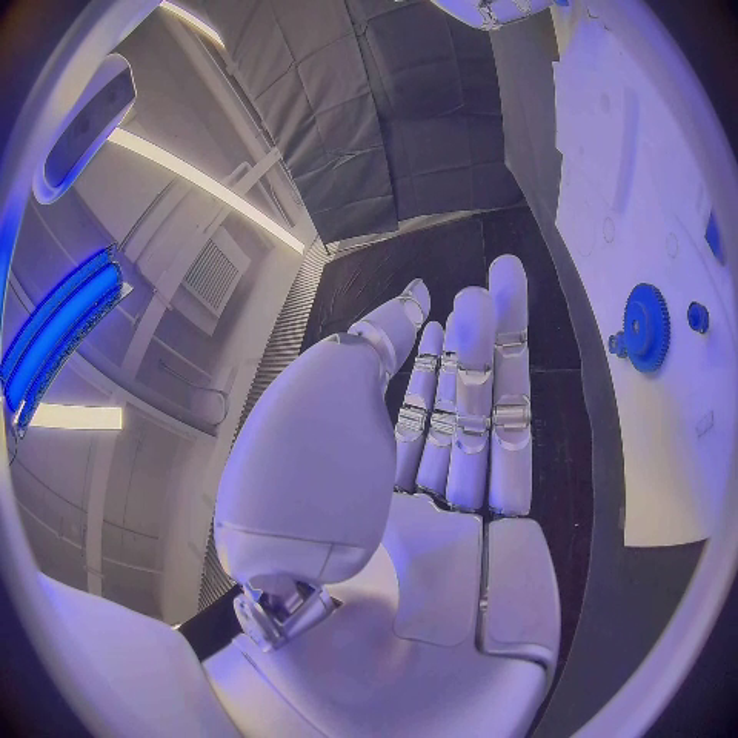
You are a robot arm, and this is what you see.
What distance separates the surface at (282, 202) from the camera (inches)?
89.3 inches.

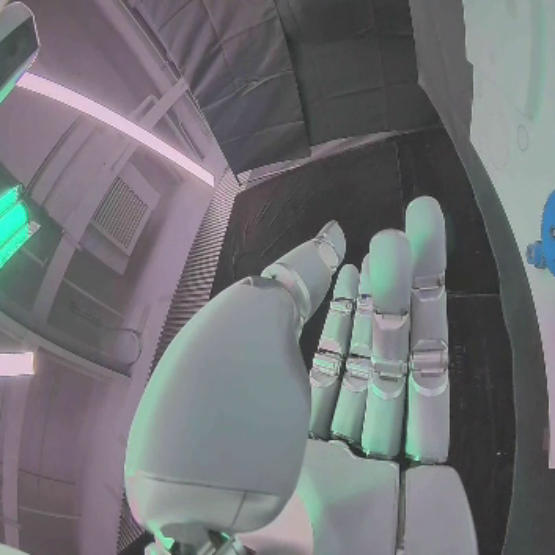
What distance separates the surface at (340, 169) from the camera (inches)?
43.9 inches.

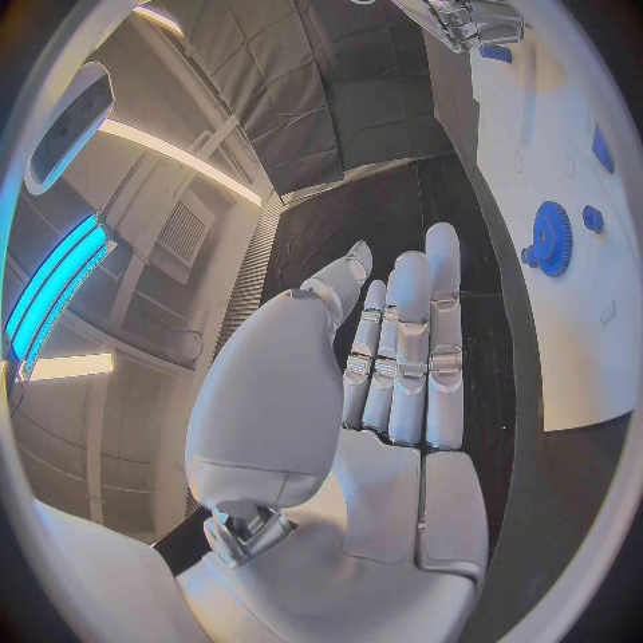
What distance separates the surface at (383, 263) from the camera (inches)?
32.3 inches.

